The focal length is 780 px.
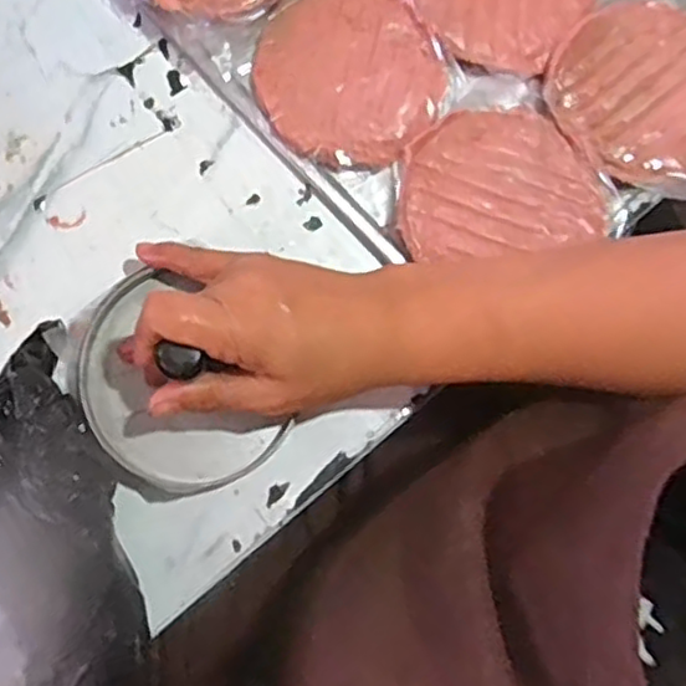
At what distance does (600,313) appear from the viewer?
0.36 m

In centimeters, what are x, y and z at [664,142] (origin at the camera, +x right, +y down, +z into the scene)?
(17.5, -11.3, 44.3)

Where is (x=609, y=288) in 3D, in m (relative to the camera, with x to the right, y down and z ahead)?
(0.115, -0.026, 0.358)

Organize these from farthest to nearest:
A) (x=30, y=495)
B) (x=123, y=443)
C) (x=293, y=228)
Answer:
(x=293, y=228), (x=123, y=443), (x=30, y=495)

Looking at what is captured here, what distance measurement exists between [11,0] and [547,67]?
0.32 m

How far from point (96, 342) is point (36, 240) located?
72 mm

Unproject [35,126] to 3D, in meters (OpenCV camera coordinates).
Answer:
(-0.176, -0.124, 0.418)

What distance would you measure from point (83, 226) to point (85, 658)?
21.3cm

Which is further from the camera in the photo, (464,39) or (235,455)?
(464,39)

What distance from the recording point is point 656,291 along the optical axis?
1.151 feet

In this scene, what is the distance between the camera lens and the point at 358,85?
1.410 ft

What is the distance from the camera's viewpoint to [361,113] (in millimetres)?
428

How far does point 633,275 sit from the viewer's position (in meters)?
0.36

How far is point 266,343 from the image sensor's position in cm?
33.4

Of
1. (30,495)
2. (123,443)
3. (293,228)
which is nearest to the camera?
(30,495)

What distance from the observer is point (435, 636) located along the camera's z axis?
28.0 centimetres

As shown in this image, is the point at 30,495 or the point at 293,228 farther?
the point at 293,228

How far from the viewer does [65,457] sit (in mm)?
351

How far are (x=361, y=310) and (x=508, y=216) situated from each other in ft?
0.41

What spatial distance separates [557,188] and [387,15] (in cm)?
13.7

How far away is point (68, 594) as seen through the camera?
13.12 inches

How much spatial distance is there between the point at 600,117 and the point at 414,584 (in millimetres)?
282
